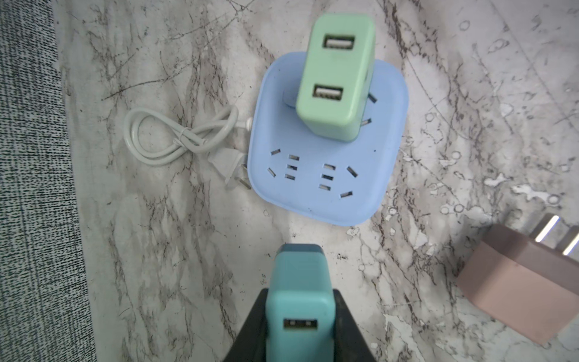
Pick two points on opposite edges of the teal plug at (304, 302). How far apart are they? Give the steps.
True size ≈ 2.5 cm
Endpoints: (265, 302), (335, 302)
Size in pixels = 335 − 265 = 70 px
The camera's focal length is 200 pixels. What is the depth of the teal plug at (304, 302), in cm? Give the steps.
Distance = focal length × true size ÷ size in pixels = 200 × 2.5 ÷ 70 = 7.1 cm
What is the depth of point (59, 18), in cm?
24.8
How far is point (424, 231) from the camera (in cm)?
14.3
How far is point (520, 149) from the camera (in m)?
0.123
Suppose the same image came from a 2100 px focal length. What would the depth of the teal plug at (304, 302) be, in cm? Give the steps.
Distance = focal length × true size ÷ size in pixels = 2100 × 2.5 ÷ 70 = 75.0 cm
